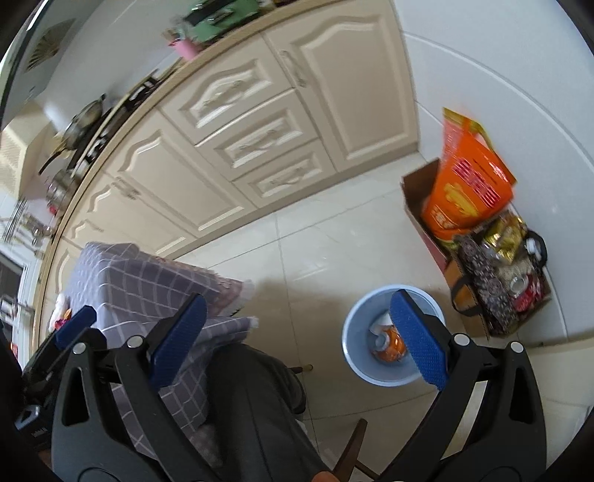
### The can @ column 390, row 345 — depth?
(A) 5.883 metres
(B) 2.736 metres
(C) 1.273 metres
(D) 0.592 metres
(D)

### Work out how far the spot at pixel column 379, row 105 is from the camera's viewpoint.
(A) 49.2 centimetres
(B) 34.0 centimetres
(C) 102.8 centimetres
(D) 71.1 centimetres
(D)

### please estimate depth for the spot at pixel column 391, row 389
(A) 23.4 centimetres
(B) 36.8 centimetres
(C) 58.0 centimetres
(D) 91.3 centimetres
(C)

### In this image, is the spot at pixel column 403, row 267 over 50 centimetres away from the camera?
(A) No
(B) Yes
(B)

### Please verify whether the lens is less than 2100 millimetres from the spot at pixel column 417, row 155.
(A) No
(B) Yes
(B)

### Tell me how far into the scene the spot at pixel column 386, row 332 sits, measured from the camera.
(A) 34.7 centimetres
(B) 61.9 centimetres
(B)

